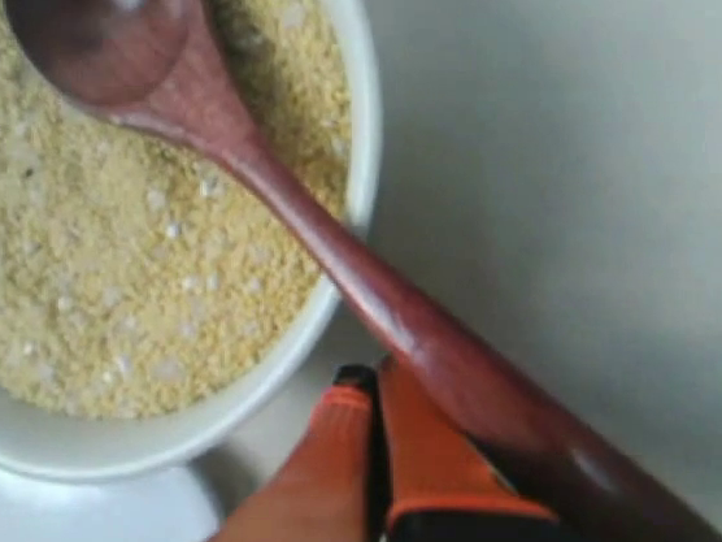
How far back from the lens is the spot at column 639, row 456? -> about 144 millimetres
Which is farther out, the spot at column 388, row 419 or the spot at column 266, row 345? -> the spot at column 266, row 345
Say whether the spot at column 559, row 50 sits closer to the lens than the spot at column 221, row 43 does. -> nope
